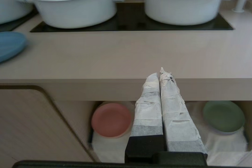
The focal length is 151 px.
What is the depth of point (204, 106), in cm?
78.7
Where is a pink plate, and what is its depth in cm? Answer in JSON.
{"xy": [111, 119], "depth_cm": 76.9}
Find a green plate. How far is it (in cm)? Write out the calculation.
Location: (223, 116)
Endpoints: (203, 116), (245, 116)
Apparent size = 245 − 203 = 42 px
Real size ≈ 19.8 cm
Depth = focal length × real size ÷ apparent size = 151 × 19.8 ÷ 42 = 71.2 cm
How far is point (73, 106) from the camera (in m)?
0.583
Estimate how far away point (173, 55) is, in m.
0.452
